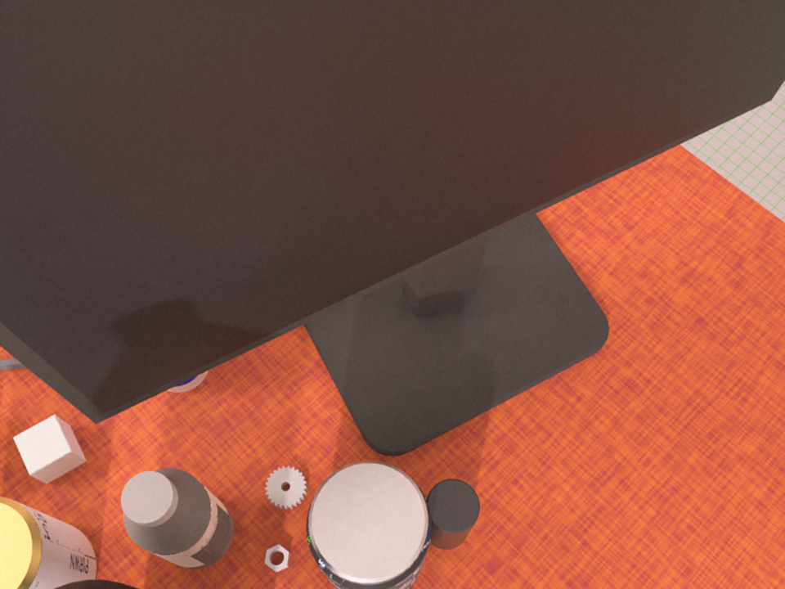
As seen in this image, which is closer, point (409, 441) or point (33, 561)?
point (33, 561)

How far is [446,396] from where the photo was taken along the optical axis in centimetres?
63.5

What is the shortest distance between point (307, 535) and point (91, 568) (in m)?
0.191

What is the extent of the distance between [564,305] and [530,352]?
0.051m

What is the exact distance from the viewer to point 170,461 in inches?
24.54

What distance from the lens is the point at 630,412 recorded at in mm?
640

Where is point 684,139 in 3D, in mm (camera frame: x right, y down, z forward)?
(210, -111, 589)

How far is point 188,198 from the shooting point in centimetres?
35.6

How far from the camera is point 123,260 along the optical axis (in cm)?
37.1

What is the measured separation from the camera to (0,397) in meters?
0.644

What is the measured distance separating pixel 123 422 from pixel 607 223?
0.433 metres

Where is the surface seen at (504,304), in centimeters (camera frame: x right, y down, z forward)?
(9.2, 0.8, 66.7)

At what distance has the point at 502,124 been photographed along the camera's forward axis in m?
0.438

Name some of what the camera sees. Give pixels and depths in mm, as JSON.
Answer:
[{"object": "nut", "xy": [271, 552], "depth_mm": 589}, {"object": "monitor", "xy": [336, 184], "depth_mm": 406}]

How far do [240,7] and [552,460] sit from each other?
44.6 centimetres

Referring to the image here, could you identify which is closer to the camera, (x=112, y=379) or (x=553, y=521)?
(x=112, y=379)

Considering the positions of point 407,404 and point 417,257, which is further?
point 407,404

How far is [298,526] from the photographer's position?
1.981 ft
